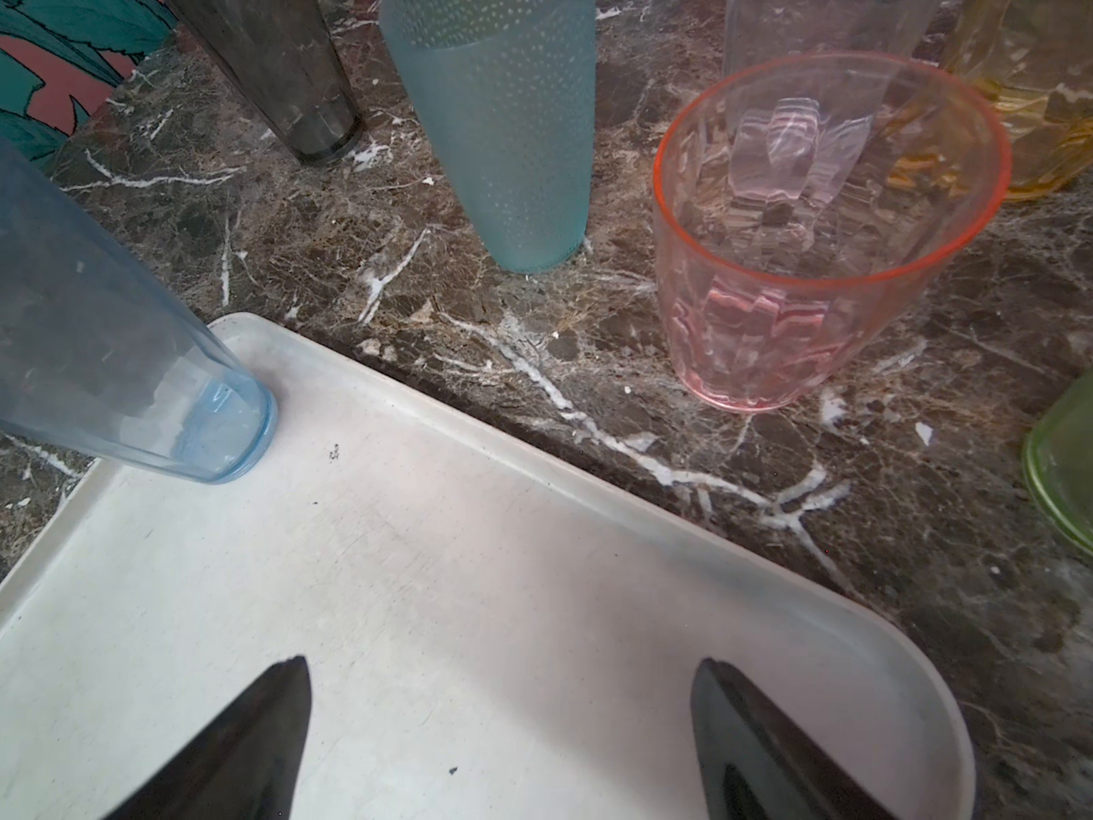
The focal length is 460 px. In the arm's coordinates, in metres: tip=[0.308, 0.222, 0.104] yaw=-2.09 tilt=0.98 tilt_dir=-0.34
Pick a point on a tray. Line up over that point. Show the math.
Tray: pixel (504, 613)
Where the gripper would land: (553, 687)
Offset right in the image ~ -0.019 m
Offset up in the image ~ 0.025 m
Image right, in the arm's axes = (cos(yaw), sin(yaw)) = (cos(-2.09), sin(-2.09)) = (-0.496, -0.868)
Image up, in the arm's axes = (-sin(yaw), cos(yaw)) = (0.868, -0.496)
Move = offset right * image right + offset up * image up = -0.019 * (-0.496, -0.868) + 0.025 * (0.868, -0.496) = (0.031, 0.004) m
Goal = tip + move = (0.308, 0.222) + (0.031, 0.004) = (0.339, 0.226) m
Length of the move = sqrt(0.031**2 + 0.004**2) = 0.031 m
Already lined up (within 0.02 m)? 0.031 >= 0.02, so no
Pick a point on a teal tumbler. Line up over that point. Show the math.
Teal tumbler: pixel (495, 61)
Where the gripper would land: (553, 687)
Offset right in the image ~ 0.008 m (as if seen from straight overhead; perspective puts the point's pixel left of the landing spot)
Offset up in the image ~ 0.172 m
Image right, in the arm's axes = (cos(yaw), sin(yaw)) = (cos(-2.09), sin(-2.09)) = (-0.496, -0.868)
Image up, in the arm's axes = (-sin(yaw), cos(yaw)) = (0.868, -0.496)
Move = offset right * image right + offset up * image up = 0.008 * (-0.496, -0.868) + 0.172 * (0.868, -0.496) = (0.145, -0.092) m
Goal = tip + move = (0.308, 0.222) + (0.145, -0.092) = (0.453, 0.130) m
Length of the move = sqrt(0.145**2 + (-0.092)**2) = 0.172 m
Already lined up (within 0.02 m)? 0.172 >= 0.02, so no
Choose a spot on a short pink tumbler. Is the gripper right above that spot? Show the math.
Short pink tumbler: pixel (832, 166)
Where the gripper would land: (553, 687)
Offset right in the image ~ 0.114 m
Offset up in the image ~ 0.146 m
Image right, in the arm's axes = (cos(yaw), sin(yaw)) = (cos(-2.09), sin(-2.09)) = (-0.496, -0.868)
Image up, in the arm's axes = (-sin(yaw), cos(yaw)) = (0.868, -0.496)
Move = offset right * image right + offset up * image up = 0.114 * (-0.496, -0.868) + 0.146 * (0.868, -0.496) = (0.070, -0.171) m
Goal = tip + move = (0.308, 0.222) + (0.070, -0.171) = (0.378, 0.051) m
Length of the move = sqrt(0.070**2 + (-0.171)**2) = 0.185 m
Lined up (within 0.02 m)? 0.185 >= 0.02, so no
